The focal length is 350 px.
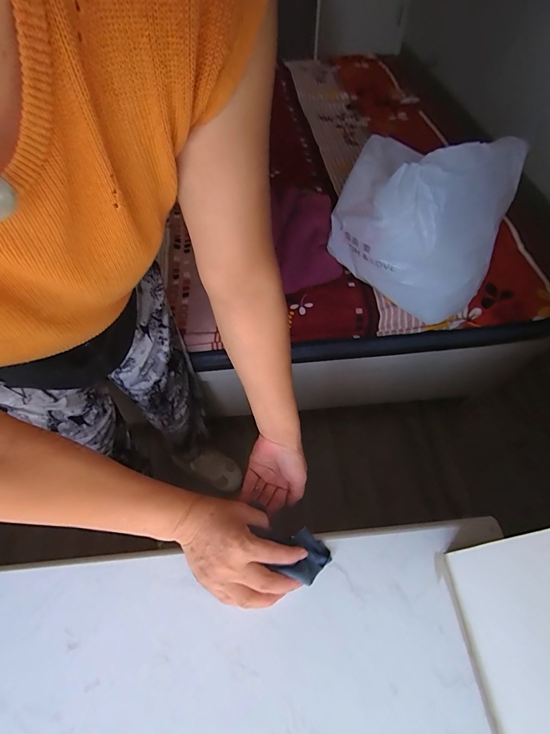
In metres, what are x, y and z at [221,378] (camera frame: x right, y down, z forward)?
(-0.146, 0.030, 0.943)

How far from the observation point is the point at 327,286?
2.846 ft

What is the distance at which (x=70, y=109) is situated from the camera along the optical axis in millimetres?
174

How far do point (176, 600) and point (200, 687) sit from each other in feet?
0.265

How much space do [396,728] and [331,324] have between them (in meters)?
0.669

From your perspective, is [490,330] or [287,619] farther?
[490,330]

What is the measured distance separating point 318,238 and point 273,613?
0.760 meters

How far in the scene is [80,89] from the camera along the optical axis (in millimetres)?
170

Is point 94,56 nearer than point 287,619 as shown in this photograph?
Yes

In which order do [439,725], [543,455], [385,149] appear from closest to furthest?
[439,725], [385,149], [543,455]

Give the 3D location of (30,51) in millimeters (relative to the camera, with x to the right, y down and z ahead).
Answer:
(-104, -135, 148)

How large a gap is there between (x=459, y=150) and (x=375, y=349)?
417 mm

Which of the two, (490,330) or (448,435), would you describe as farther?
(448,435)

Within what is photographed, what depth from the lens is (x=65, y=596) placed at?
1.297 feet

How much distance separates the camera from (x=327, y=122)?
1.319 m

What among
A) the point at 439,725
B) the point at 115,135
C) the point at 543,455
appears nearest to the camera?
the point at 115,135

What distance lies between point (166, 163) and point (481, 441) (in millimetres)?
1199

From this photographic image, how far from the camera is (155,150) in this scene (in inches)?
8.46

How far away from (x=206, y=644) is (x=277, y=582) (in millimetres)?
103

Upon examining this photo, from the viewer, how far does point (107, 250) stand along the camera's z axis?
0.827 feet

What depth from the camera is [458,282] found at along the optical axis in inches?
27.69

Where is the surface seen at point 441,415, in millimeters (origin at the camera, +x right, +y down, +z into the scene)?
(566, 165, 1183)

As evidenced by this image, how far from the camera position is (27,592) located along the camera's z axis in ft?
1.298
